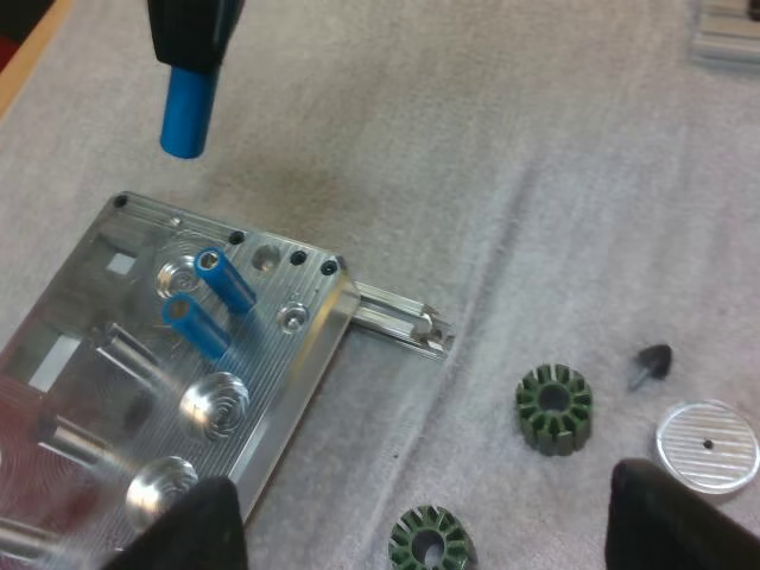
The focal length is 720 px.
### Edge to edge, how wide is the green-and-black toothed wheel at 555,400?
1.5 inches.

